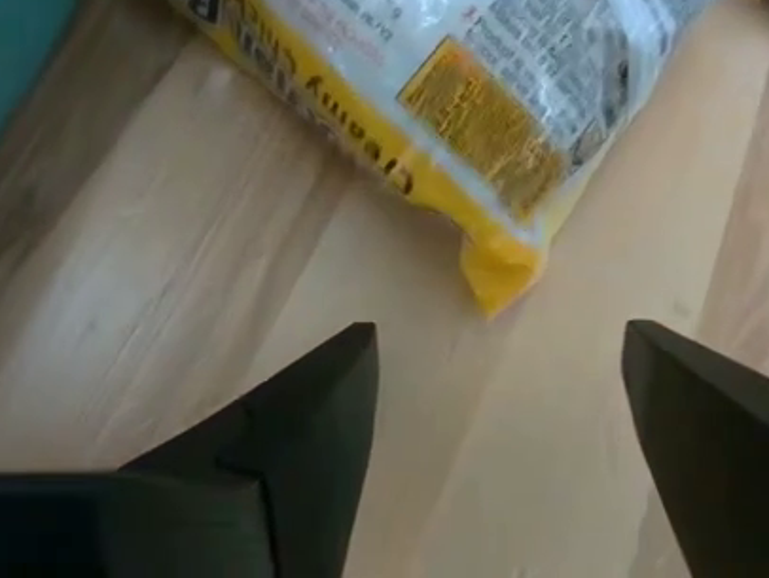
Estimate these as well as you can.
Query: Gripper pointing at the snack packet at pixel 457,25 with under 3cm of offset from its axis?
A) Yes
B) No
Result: B
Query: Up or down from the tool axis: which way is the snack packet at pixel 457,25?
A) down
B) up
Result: B
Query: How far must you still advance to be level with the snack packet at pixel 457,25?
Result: 1.2cm
